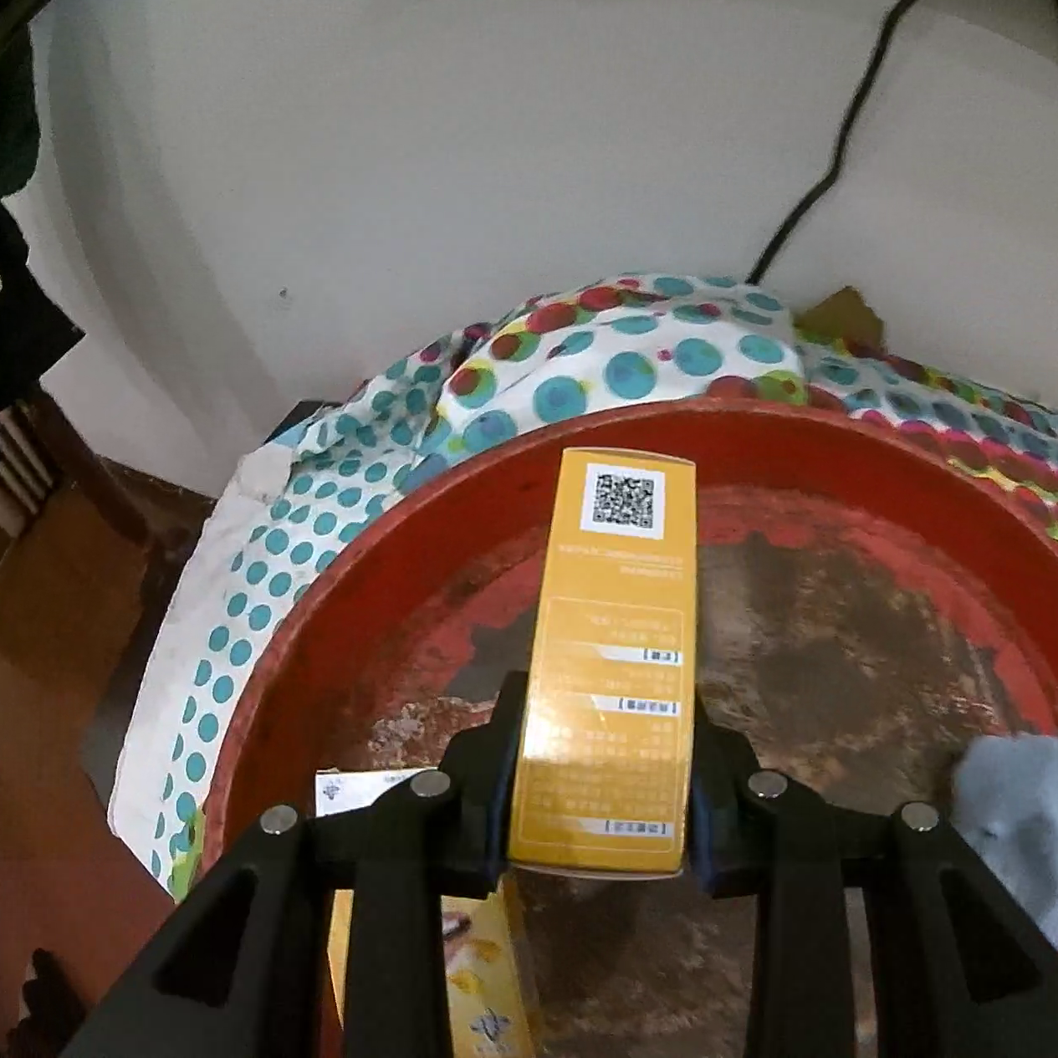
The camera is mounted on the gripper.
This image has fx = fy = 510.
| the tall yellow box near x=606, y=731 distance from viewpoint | 87 millimetres |
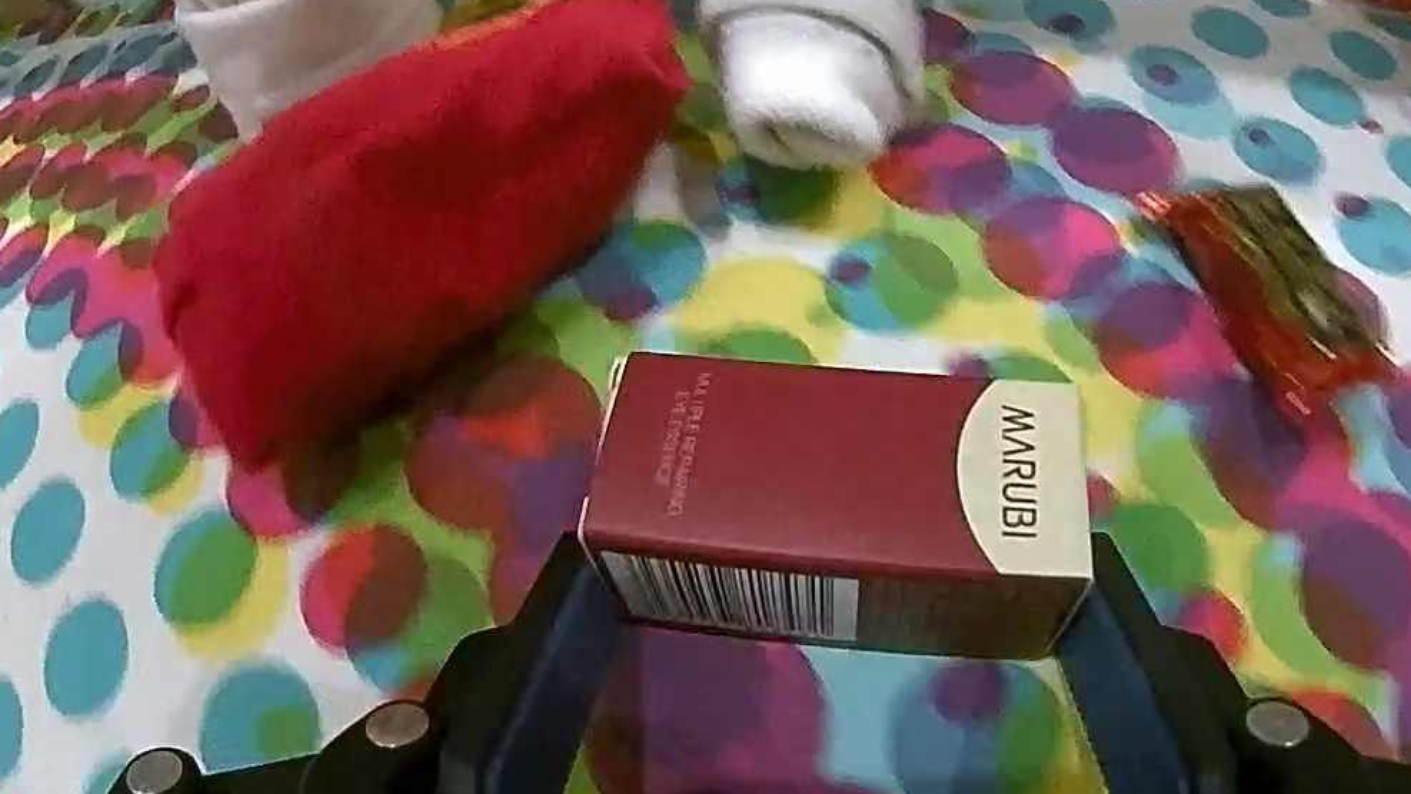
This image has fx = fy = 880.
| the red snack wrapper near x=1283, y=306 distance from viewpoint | 135 millimetres |
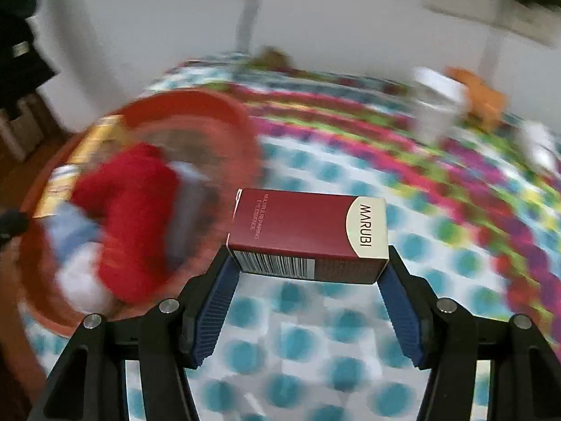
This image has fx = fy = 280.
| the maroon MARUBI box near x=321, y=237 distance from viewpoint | 101 millimetres |
